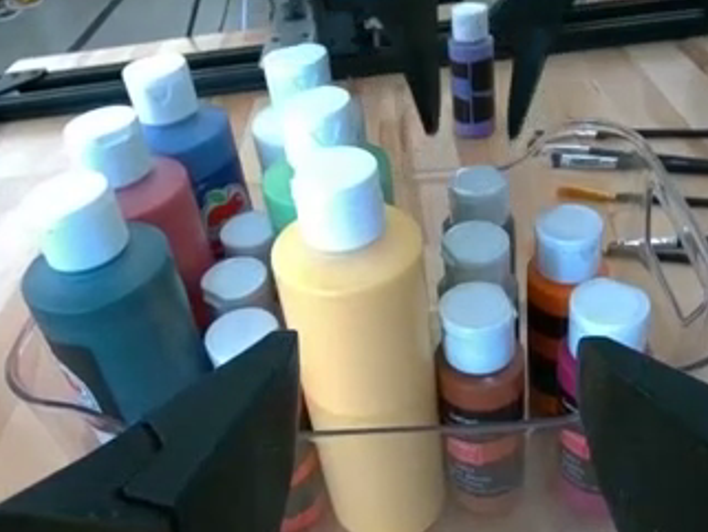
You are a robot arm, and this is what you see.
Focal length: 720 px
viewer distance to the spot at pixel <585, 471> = 256 mm
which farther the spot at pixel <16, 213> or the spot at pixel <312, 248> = the spot at pixel <16, 213>
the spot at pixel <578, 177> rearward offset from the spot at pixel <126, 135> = 229 mm
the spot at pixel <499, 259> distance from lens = 275 mm
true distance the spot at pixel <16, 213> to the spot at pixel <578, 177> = 427 mm
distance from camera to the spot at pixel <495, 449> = 244 mm
